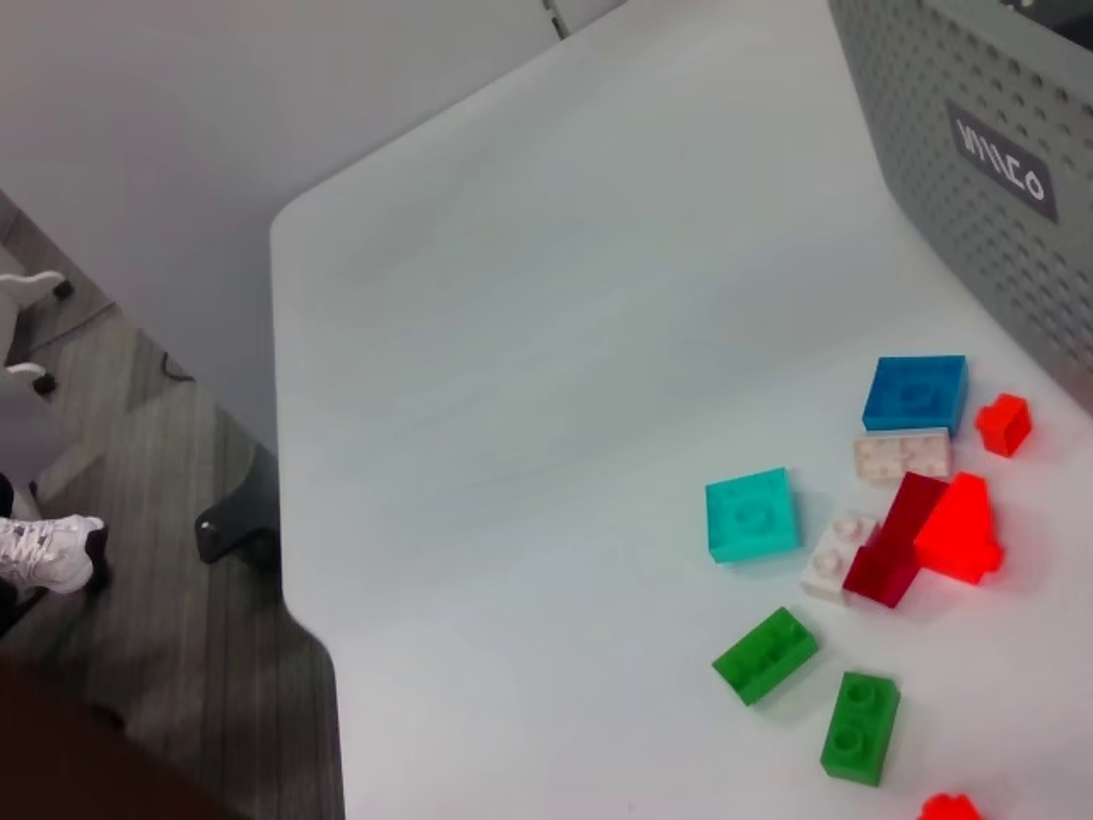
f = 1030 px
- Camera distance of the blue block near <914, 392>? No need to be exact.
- 0.38m
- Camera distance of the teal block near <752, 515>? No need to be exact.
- 0.38m
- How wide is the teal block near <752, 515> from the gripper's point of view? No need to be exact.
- 0.03m
